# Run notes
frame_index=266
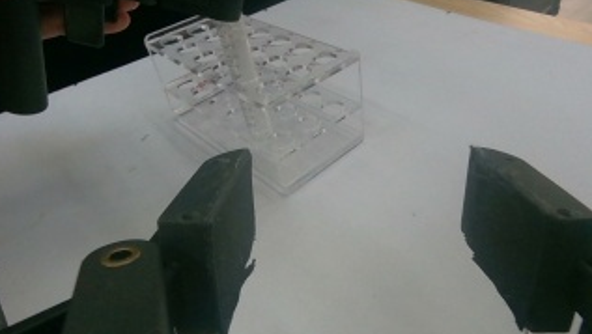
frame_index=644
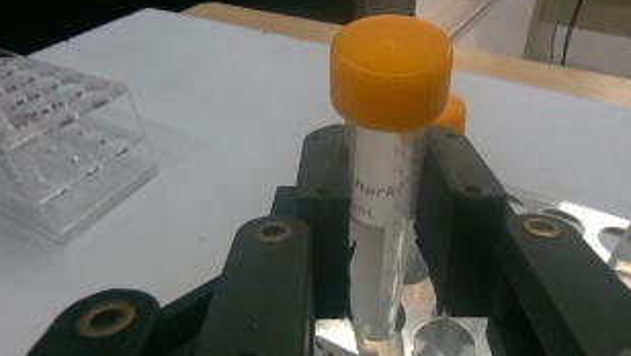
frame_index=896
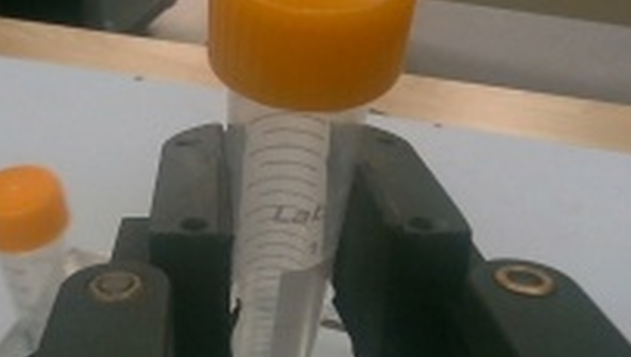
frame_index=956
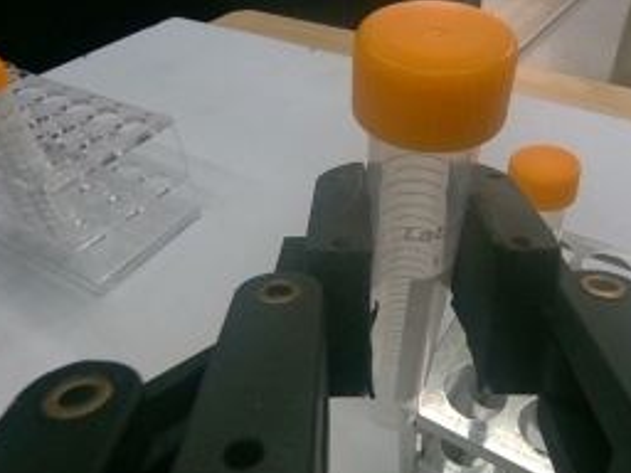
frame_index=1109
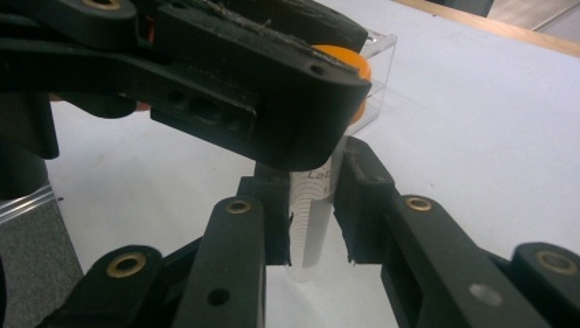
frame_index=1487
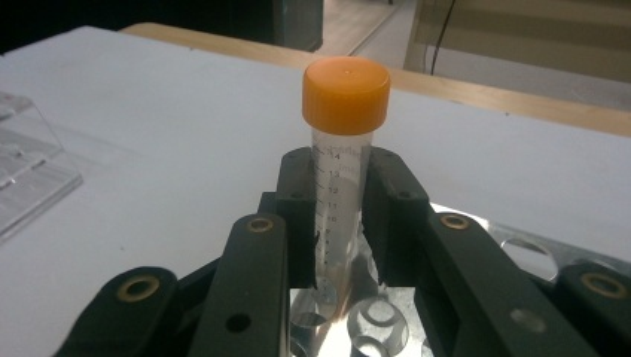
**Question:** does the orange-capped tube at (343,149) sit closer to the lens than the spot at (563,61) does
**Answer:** Yep

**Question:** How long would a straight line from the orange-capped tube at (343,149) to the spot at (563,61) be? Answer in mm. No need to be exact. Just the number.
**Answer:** 1555

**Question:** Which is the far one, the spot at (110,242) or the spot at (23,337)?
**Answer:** spot at (110,242)

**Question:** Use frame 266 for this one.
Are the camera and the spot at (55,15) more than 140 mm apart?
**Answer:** Yep

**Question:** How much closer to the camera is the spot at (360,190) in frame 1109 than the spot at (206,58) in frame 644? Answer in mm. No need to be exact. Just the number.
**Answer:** 408

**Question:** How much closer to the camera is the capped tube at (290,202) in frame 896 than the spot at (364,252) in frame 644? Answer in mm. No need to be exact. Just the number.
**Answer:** 23

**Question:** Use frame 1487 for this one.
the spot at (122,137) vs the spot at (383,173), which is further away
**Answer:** spot at (122,137)

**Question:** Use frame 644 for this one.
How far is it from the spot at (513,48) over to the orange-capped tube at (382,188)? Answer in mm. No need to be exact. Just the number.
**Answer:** 2274

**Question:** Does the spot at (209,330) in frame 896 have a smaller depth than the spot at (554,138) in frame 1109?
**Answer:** Yep

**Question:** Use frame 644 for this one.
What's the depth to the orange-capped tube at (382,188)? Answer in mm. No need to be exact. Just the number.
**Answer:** 80

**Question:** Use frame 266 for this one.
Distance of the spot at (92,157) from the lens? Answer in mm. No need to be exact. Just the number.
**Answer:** 346

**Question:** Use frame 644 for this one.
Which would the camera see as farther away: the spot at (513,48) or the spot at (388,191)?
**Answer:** spot at (513,48)

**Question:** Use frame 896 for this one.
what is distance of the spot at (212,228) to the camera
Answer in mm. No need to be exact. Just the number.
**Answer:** 71

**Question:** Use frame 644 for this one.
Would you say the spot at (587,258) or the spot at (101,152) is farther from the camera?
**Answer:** spot at (101,152)

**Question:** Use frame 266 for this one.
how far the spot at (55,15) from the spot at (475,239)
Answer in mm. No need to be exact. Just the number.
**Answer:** 250

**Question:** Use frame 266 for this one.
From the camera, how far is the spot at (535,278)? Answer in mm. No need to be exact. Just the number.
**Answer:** 73

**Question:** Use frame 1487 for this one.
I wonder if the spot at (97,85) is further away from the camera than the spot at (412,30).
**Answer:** Nope

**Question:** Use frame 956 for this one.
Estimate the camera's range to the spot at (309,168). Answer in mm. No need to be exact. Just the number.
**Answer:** 384

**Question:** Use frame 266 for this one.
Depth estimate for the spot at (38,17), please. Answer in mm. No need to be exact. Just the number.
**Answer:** 232

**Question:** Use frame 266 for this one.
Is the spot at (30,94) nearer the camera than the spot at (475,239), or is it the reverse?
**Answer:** spot at (475,239)

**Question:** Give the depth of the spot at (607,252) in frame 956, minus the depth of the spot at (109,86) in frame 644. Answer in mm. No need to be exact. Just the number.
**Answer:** -96

